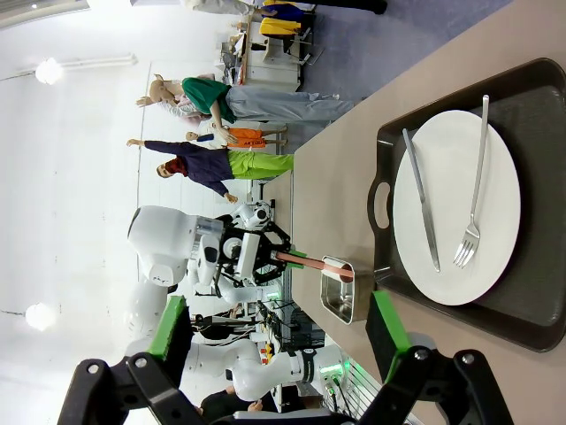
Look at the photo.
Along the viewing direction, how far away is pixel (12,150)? 12 feet
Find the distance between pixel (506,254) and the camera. 1 foot
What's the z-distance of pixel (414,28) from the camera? 5 feet
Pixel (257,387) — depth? 3 feet
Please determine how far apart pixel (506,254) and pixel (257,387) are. 3 feet
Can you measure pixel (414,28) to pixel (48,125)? 16 feet
